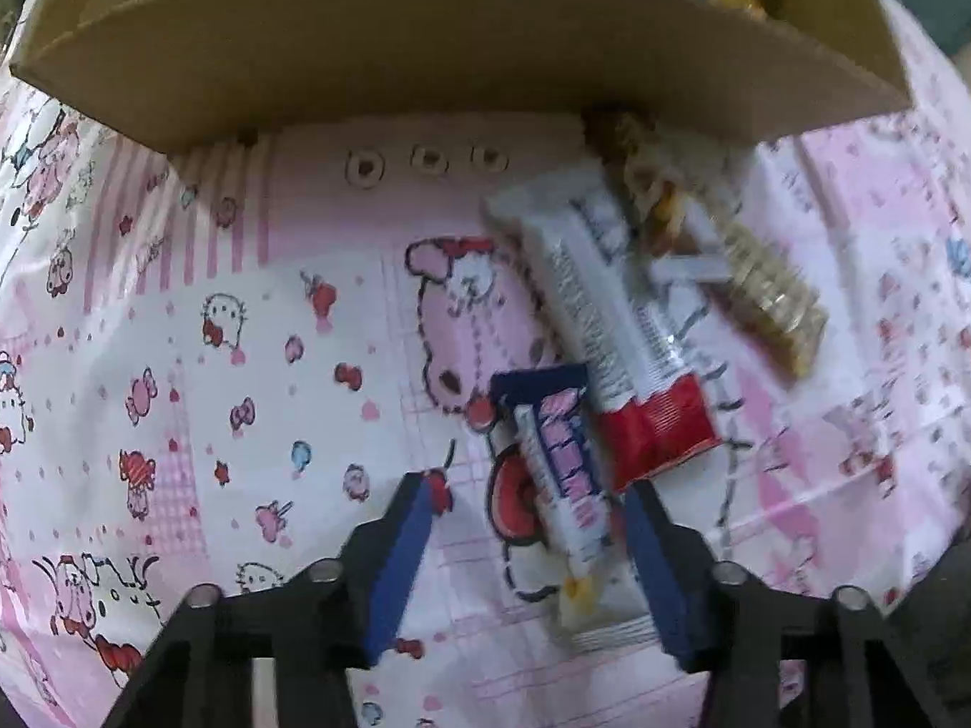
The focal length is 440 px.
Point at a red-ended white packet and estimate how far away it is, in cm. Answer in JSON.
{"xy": [652, 415], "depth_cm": 12.7}
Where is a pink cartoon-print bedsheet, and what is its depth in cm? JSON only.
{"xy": [211, 354], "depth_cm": 10.9}
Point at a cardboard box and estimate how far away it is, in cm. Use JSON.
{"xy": [525, 51], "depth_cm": 10.1}
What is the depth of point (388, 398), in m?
0.123
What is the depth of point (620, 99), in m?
0.142
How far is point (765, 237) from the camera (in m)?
0.169
